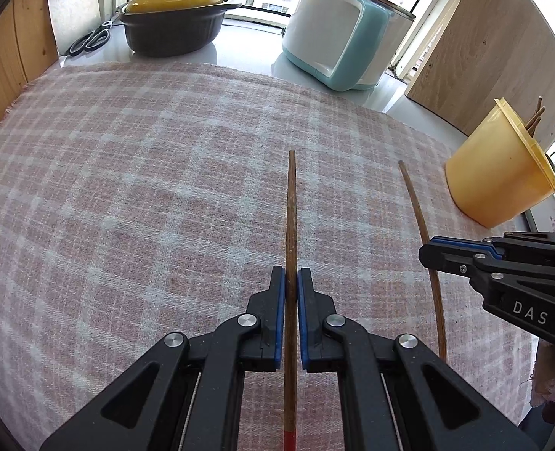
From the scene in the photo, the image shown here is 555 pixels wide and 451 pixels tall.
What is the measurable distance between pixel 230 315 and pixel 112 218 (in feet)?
0.353

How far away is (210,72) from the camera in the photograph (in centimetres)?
22.9

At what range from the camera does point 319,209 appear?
18.4 centimetres

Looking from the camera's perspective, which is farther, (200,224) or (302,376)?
(200,224)

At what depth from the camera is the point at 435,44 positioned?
244 millimetres

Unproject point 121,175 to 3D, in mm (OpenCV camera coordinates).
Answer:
(-125, -37, 154)

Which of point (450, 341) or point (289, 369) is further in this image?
point (450, 341)

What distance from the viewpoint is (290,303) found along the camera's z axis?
117 mm

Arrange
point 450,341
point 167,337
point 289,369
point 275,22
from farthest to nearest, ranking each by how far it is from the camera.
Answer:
point 275,22 > point 450,341 > point 289,369 > point 167,337

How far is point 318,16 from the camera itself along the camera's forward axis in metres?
0.199

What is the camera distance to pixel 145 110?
18.5 centimetres

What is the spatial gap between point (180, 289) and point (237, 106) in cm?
17.7

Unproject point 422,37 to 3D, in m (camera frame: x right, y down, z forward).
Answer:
(0.279, -0.366, 0.279)

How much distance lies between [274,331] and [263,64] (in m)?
0.319

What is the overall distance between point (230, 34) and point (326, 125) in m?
0.267

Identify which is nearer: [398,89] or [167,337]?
[167,337]

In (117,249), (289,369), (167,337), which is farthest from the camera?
(117,249)

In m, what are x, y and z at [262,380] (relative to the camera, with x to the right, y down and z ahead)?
(-0.011, 0.096, 0.123)

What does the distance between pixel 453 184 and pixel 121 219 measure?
0.357 metres

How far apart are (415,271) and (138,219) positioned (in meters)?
0.228

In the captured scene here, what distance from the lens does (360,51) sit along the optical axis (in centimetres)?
18.6

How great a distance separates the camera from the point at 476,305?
18.4cm

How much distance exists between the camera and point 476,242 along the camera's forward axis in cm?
11.6
